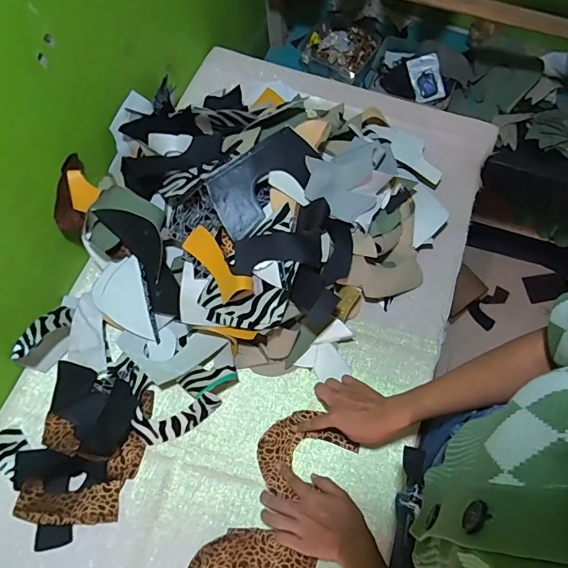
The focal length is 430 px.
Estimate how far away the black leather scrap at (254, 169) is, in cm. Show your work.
Endpoints: (218, 216), (306, 142)
True size ≈ 16.7 cm
Size in the image = sqrt((306 - 218)^2 + (216 - 142)^2) = 115 px
Distance = focal length * true size / size in the image = 430 * 16.7 / 115 = 62.4 cm
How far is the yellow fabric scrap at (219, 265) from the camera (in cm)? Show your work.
Endpoints: (195, 228), (246, 294)
True size ≈ 12.1 cm
Size in the image = sqrt((246 - 195)^2 + (294 - 228)^2) = 83 px
Distance = focal length * true size / size in the image = 430 * 12.1 / 83 = 62.7 cm
